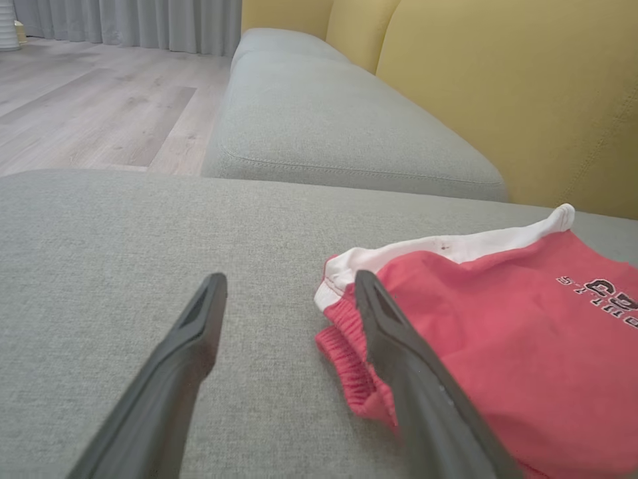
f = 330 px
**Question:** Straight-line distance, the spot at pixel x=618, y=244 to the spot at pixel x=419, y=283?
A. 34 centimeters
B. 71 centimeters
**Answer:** A. 34 centimeters

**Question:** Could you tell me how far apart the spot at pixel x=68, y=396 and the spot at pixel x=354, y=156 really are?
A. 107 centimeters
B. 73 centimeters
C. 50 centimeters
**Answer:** C. 50 centimeters

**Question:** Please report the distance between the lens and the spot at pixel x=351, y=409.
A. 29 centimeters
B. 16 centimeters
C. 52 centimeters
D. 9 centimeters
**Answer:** B. 16 centimeters

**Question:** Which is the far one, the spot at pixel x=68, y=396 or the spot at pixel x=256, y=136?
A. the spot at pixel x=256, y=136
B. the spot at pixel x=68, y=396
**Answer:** A. the spot at pixel x=256, y=136

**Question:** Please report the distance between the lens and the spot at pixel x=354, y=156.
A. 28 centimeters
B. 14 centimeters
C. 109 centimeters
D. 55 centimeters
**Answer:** D. 55 centimeters

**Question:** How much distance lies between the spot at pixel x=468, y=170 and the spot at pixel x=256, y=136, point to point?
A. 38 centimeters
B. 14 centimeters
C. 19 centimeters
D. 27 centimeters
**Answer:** A. 38 centimeters

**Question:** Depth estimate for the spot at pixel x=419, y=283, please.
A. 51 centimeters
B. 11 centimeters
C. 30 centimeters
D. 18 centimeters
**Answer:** D. 18 centimeters

